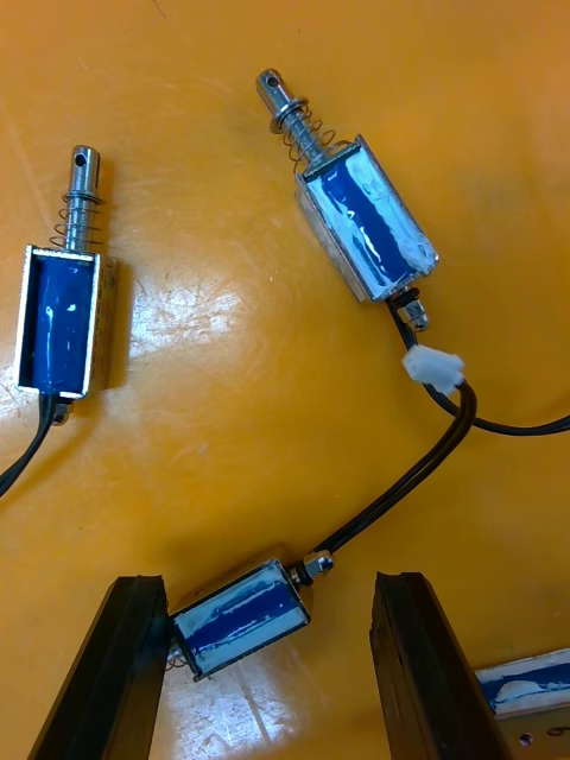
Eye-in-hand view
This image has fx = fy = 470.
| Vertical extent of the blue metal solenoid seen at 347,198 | 1.7 cm |
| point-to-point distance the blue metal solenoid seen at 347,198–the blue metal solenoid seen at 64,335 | 6.4 cm |
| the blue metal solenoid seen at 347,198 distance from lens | 9.2 cm |
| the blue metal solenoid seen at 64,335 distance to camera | 9.6 cm |
